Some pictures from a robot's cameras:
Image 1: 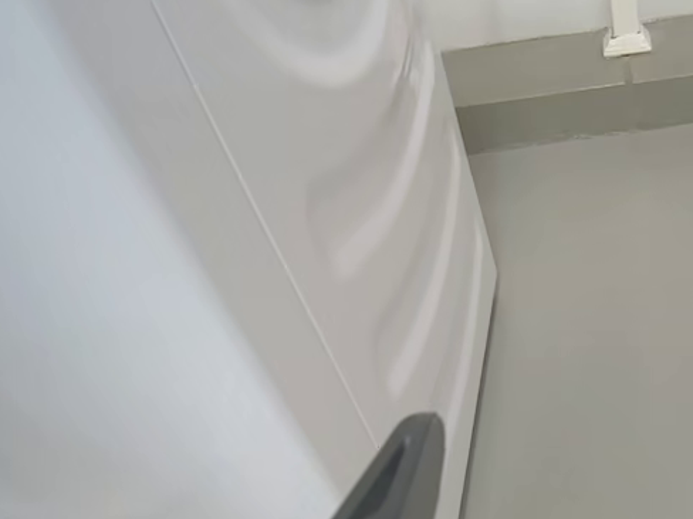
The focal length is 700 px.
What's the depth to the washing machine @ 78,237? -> 29 cm
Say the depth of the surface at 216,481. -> 37 cm
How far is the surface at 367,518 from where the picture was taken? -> 9 cm
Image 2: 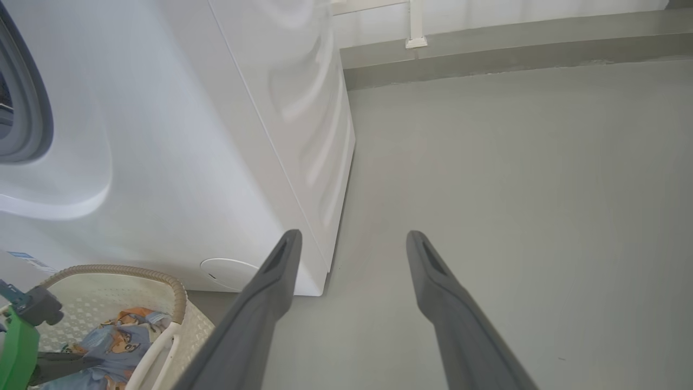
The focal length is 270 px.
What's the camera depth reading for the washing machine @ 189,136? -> 20 cm
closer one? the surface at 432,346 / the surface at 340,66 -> the surface at 432,346
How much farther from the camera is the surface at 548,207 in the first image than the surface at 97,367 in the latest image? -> 55 cm
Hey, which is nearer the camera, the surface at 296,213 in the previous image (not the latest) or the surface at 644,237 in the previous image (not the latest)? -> the surface at 296,213 in the previous image (not the latest)
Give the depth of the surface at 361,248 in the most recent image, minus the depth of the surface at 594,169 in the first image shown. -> -46 cm
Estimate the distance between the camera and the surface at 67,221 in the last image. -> 33 cm
